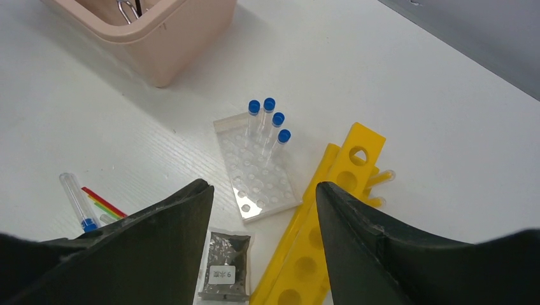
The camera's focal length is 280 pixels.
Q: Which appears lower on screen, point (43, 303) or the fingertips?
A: point (43, 303)
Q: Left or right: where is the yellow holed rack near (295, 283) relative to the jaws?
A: right
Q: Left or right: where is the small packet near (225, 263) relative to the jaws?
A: left
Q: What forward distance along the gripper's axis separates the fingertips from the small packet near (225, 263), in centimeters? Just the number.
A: 2.5
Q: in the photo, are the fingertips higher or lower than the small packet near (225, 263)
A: higher
